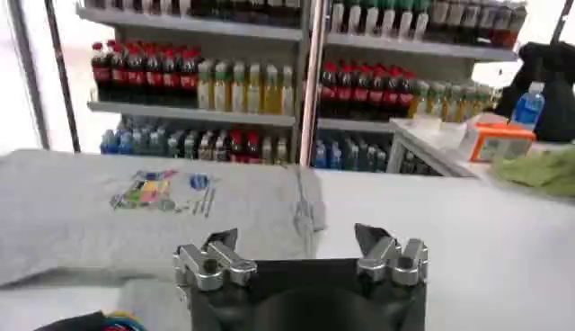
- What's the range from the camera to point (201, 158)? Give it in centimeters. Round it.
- Estimated at 138 centimeters.
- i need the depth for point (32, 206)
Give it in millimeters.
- The camera is 405 millimeters from point (32, 206).
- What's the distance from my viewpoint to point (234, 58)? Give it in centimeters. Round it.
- Somewhere near 155 centimeters.
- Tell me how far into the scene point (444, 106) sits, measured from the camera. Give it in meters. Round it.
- Its depth is about 1.36 meters.
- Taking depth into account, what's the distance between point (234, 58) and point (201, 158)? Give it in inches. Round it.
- Straight line: 22 inches.
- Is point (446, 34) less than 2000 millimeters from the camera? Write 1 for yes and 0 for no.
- 1
